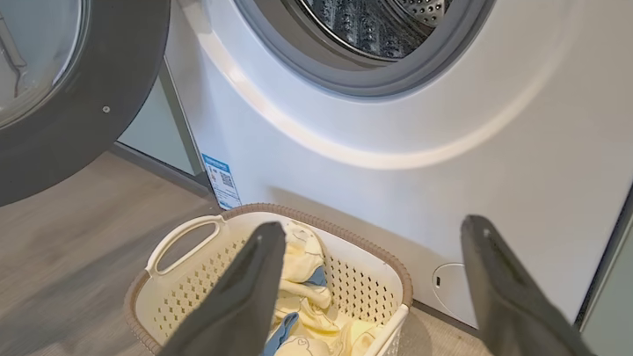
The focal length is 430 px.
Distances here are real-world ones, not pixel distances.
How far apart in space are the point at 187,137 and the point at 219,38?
24.0 centimetres

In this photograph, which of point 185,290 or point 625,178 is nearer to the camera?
point 625,178

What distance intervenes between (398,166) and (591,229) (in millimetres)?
195

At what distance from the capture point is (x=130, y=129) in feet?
2.787

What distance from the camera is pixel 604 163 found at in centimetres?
30.8

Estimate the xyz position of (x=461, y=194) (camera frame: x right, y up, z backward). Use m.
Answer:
(0.144, -0.017, -0.418)

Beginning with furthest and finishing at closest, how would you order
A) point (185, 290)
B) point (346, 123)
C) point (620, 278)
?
1. point (185, 290)
2. point (346, 123)
3. point (620, 278)

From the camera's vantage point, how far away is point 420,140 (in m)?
0.433

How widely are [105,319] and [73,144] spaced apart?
0.294m

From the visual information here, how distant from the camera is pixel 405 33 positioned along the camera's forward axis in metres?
0.444

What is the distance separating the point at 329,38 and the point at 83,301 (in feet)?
1.816

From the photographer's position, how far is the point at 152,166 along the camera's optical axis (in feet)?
3.320

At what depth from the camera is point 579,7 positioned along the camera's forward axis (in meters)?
0.270

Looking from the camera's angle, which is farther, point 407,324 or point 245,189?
point 245,189

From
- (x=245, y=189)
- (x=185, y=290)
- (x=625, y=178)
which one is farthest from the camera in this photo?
(x=245, y=189)

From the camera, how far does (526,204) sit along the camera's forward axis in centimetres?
37.3

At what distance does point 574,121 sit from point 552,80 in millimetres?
37

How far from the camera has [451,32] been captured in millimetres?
350

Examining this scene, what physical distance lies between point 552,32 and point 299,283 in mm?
403

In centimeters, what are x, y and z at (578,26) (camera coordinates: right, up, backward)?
(17.8, 10.4, -27.1)

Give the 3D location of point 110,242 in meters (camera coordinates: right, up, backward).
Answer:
(-0.366, -0.115, -0.816)

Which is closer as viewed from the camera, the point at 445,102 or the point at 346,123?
the point at 445,102

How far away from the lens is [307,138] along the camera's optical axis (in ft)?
1.765
